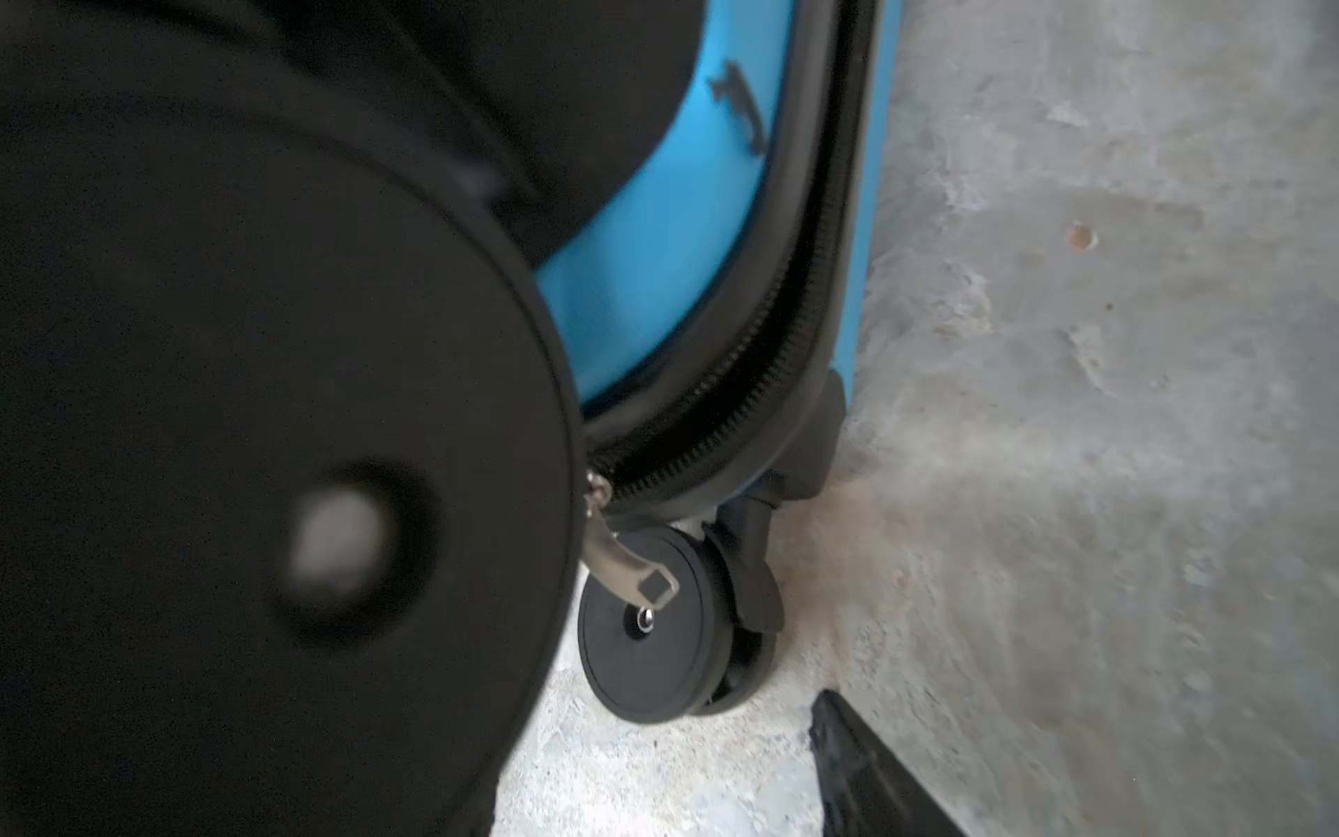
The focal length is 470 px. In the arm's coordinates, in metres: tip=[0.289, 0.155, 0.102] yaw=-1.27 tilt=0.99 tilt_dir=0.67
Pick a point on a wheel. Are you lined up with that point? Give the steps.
Wheel: at (755, 646)
Spot straight below the gripper: (753, 701)
Offset right in the image ≈ 0.006 m
Offset up in the image ≈ 0.016 m
Image right, in the arm's axes = (cos(yaw), sin(yaw)) = (cos(-1.27), sin(-1.27)) = (0.296, -0.955)
Image up, in the arm's axes = (-sin(yaw), cos(yaw)) = (0.955, 0.296)
Move = offset right * image right + offset up * image up = 0.006 * (0.296, -0.955) + 0.016 * (0.955, 0.296) = (0.017, -0.001) m
Target = tip + move = (0.289, 0.155) + (0.017, -0.001) = (0.306, 0.154) m
Length of the move = sqrt(0.017^2 + (-0.001)^2) = 0.017 m
Lined up (within 0.02 m)? 0.017 < 0.02, so yes
